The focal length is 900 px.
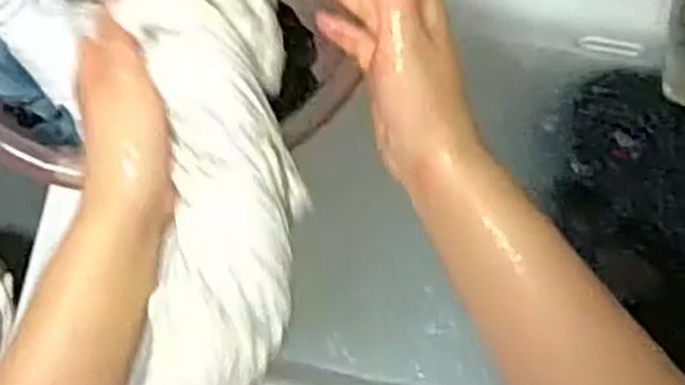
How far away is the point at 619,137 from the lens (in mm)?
775

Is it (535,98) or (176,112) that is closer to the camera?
(176,112)

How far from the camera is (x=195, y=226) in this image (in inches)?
16.06

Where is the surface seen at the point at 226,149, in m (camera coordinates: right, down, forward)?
(-0.053, -0.019, 0.410)

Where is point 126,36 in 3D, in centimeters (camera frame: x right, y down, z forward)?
(-10.3, -7.5, 42.0)

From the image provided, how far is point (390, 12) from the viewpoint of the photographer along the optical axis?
0.42 metres

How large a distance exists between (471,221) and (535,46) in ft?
1.21

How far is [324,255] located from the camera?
0.71 metres

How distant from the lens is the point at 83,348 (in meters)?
0.40

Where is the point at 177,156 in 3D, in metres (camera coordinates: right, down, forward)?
(-0.078, -0.017, 0.422)

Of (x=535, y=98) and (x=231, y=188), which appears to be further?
(x=535, y=98)

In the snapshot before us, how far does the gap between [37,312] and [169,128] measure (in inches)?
4.10

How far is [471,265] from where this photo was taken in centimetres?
44.5

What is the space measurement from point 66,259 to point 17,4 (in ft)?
0.72

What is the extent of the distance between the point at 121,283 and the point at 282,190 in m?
0.09

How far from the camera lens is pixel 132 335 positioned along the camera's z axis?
0.42m

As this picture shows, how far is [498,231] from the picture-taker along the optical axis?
436mm

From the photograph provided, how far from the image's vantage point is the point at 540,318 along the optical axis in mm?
432

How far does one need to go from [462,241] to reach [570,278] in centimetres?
4.9

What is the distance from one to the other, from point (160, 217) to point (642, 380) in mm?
221
